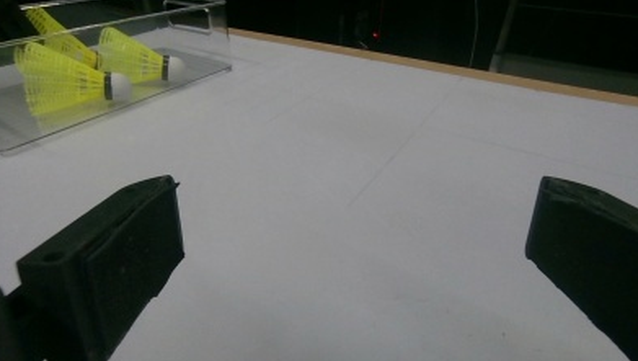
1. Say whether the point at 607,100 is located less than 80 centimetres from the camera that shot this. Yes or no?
yes
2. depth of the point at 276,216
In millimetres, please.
Depth: 212 millimetres.
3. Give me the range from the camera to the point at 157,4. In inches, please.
I'd estimate 17.4 inches.
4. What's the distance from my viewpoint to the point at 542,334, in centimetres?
It's about 15.3 centimetres away.
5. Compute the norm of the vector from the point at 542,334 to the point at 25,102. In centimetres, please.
36.2 centimetres
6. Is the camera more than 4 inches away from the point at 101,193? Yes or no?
yes
